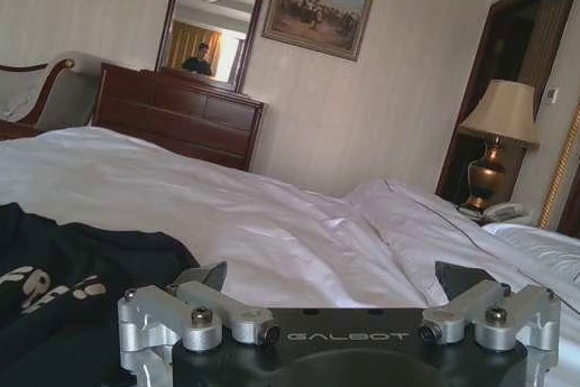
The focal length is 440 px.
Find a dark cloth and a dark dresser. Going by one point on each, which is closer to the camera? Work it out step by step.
Dark cloth: pixel (40, 283), depth ≈ 53.0 cm
Dark dresser: pixel (195, 120), depth ≈ 314.4 cm
Comparison: 53.0 < 314.4
Closer to the camera: dark cloth
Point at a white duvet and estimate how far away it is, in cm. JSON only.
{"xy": [297, 249], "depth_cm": 88.5}
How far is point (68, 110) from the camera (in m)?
3.128
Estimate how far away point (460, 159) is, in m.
3.599
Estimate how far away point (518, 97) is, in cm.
230.3
